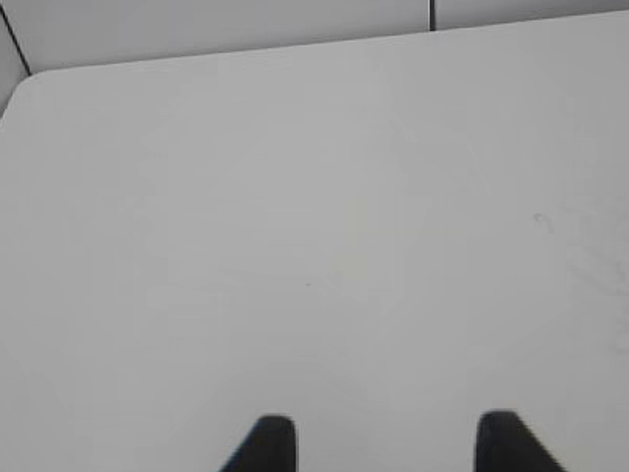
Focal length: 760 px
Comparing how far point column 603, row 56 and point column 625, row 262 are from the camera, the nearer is point column 625, row 262.
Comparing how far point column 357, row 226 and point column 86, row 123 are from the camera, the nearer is point column 357, row 226.
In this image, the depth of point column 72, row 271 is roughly 55 centimeters.
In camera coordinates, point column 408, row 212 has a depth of 55 centimeters.
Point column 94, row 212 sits 60 centimeters from the camera.
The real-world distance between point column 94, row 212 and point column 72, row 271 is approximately 6 centimeters.
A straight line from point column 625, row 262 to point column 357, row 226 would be 18 centimeters long.
